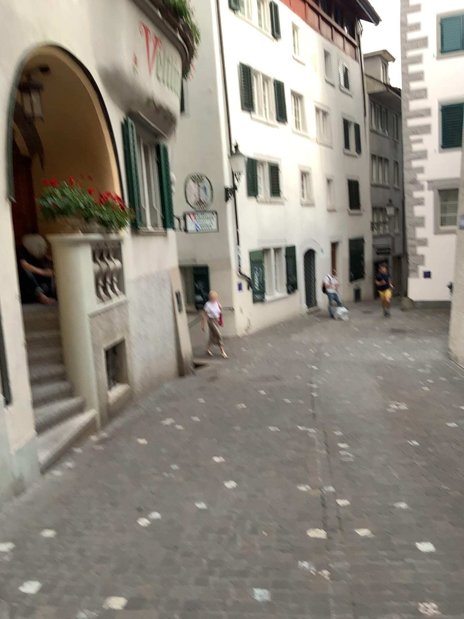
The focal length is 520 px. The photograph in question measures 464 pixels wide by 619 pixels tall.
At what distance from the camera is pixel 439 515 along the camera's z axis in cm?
349

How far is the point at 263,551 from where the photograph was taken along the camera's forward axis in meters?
3.13

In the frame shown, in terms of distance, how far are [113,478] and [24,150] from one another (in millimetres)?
3072

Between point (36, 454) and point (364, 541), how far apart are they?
114 inches

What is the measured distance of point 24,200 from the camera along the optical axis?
4.83 meters

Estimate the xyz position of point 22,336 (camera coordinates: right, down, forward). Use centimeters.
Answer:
(-180, 24, 440)

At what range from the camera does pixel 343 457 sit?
15.5ft

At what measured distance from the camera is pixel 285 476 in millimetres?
4371

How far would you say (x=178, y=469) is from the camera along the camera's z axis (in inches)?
181

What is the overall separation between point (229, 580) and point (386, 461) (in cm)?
221

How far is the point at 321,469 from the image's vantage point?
4.49 meters

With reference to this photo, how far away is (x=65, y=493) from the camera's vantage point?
13.4 ft

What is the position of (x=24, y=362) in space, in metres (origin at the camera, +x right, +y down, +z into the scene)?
(-1.75, 0.46, 4.34)

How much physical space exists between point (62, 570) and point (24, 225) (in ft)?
10.5

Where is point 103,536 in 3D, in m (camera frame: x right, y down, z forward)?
(-0.83, 1.47, 3.33)

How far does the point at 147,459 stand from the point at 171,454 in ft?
0.82

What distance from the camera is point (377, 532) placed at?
3.31 meters
